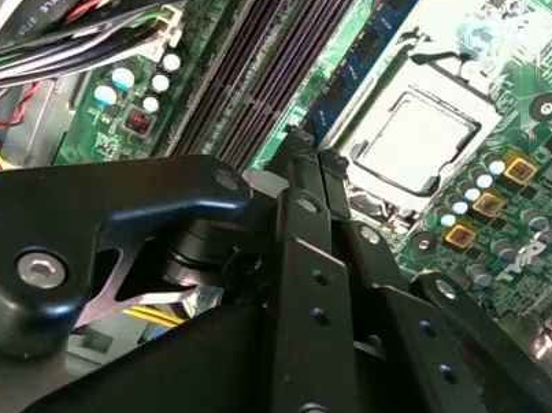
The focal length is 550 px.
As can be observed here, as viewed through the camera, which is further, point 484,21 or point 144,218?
point 484,21

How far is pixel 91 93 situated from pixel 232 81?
2.09 inches

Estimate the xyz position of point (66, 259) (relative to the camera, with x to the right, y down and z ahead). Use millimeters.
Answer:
(-29, 7, 74)

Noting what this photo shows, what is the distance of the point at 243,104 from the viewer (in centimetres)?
19.9

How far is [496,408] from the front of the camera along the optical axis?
3.94 inches

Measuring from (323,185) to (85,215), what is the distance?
7.2cm

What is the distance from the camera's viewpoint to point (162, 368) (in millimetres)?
70

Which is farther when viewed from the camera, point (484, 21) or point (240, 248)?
point (484, 21)

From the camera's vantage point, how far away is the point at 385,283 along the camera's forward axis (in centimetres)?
10.9

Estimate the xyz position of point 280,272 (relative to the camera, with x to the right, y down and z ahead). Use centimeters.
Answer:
(0.1, 1.1, 9.0)

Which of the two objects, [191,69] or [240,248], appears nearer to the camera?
[240,248]

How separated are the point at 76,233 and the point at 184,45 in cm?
11.8

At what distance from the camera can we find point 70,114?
0.688 ft

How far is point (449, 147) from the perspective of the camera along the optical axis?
0.21 m

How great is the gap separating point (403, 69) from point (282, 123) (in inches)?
1.88

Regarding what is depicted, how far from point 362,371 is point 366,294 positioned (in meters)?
0.02

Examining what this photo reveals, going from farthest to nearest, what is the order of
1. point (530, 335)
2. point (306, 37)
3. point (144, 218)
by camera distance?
point (530, 335), point (306, 37), point (144, 218)

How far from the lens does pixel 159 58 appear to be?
17.0cm

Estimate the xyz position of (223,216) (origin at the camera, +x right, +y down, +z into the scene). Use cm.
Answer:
(-1.0, 0.2, 10.9)

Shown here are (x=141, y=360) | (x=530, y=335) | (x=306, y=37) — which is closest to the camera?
(x=141, y=360)

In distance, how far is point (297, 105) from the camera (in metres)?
0.20

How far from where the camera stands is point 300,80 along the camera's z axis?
0.643 ft
